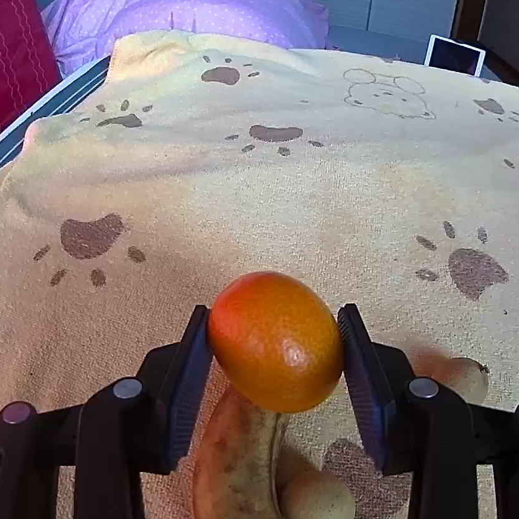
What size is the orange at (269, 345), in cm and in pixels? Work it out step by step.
Actual span ≈ 3.3 cm
Opposite edges: (226, 374), (327, 309)
Span in pixels = √((327 − 226)² + (374 − 309)²) = 120 px
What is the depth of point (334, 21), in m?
3.351
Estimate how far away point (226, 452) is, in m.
0.112
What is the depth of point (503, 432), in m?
0.063
